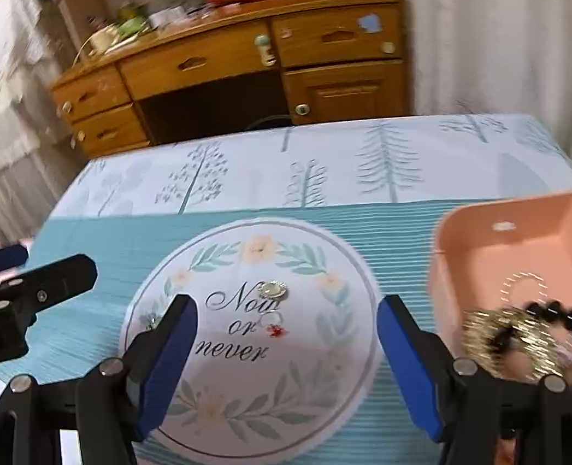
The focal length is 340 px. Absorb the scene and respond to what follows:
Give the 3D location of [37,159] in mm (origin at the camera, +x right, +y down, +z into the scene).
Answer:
(-961, -263, 1005)

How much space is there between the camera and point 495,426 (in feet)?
0.175

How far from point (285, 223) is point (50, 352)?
0.256 m

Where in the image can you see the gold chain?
(485, 325)

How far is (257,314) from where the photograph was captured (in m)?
0.235

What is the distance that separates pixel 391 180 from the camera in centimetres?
29.6

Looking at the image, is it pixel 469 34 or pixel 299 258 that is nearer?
pixel 299 258

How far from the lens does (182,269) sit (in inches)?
10.96

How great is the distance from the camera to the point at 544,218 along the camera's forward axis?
196 mm

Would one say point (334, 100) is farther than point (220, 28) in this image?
Yes

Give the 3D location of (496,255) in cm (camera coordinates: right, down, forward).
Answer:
(15.7, 1.9, 21.4)

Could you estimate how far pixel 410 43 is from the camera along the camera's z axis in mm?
708

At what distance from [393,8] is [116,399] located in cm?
90.5

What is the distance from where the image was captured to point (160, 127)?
3.571 ft

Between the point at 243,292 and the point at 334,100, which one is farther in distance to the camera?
the point at 334,100

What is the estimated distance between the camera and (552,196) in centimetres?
18.2

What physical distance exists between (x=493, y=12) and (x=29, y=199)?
172.3 centimetres

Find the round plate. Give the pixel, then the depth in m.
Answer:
[177,273], 0.277 m

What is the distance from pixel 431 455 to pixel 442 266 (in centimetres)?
11.0
